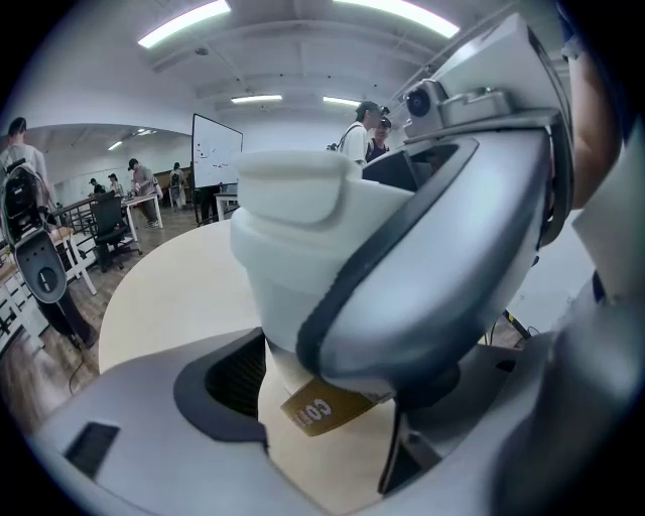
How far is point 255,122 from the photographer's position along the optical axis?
3.402 metres

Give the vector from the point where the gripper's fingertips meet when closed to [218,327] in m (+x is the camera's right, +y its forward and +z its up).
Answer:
(-0.164, 0.082, -0.058)

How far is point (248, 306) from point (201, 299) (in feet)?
0.315

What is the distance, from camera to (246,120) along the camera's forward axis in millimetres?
3343

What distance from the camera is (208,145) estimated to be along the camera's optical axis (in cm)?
137.9

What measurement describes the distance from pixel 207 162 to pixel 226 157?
1.429 feet

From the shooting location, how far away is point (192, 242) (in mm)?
427

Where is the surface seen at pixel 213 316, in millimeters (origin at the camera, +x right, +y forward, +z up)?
(-175, 206, -102)

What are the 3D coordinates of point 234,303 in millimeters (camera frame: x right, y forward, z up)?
(-154, 241, -88)

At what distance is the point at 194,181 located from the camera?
4.418 feet

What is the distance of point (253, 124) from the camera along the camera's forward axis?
3.427 metres

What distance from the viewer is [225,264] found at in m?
0.344

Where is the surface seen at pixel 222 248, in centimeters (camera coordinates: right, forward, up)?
(-30.2, 41.7, 1.8)

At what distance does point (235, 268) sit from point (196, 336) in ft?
0.619

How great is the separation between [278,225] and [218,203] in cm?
197.6

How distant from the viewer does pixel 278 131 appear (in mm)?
3616

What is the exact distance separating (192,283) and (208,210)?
2.528 m

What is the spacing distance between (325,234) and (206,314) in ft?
0.874

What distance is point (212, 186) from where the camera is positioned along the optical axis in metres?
1.686
